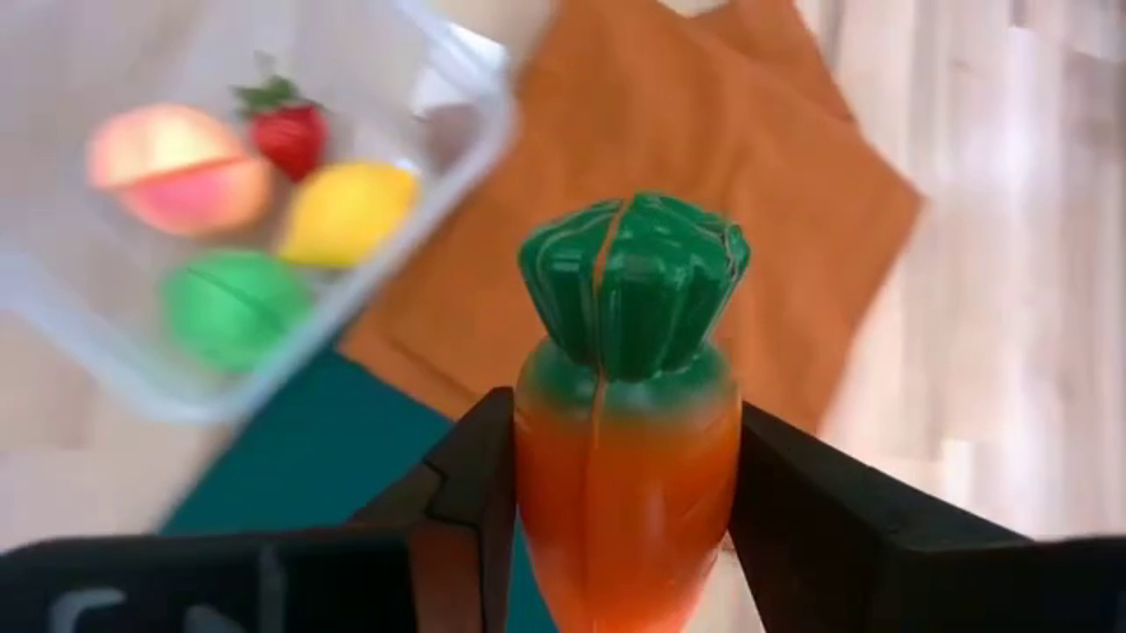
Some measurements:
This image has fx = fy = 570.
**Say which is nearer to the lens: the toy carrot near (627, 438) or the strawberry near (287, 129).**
toy carrot

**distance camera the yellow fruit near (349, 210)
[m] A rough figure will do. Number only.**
0.23

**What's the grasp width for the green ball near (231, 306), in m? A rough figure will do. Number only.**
0.04

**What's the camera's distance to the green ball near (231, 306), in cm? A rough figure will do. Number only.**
21

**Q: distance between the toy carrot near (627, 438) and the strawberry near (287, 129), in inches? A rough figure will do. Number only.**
9

